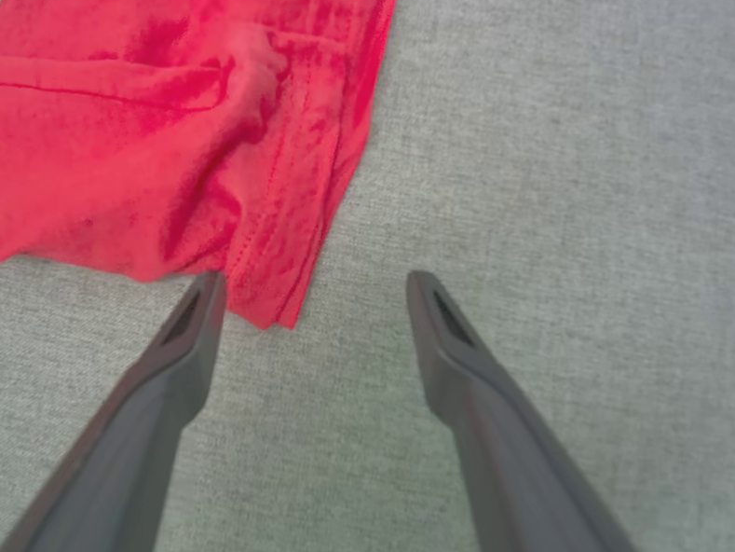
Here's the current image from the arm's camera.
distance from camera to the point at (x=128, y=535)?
58 mm
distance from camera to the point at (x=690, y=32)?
172 mm
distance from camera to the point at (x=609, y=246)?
156 mm
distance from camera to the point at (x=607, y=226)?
156 mm
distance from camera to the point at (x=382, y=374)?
143 mm
